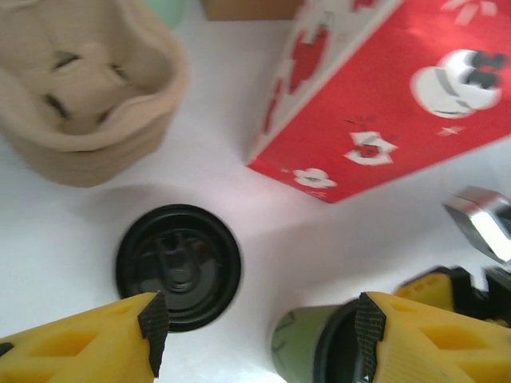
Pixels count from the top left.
Hey, could you tell me where the mint-green cup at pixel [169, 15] sits relative to the gripper camera? Give me x, y, z in centimetres, with the axes defined as x right, y up, z forward. [-8.6, 17.6, 31.2]
Output the position of the lid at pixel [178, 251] minus the position of the fingertips, along camera axes x right, y up, z forward, in centimetres. [-6.0, -1.1, 14.4]
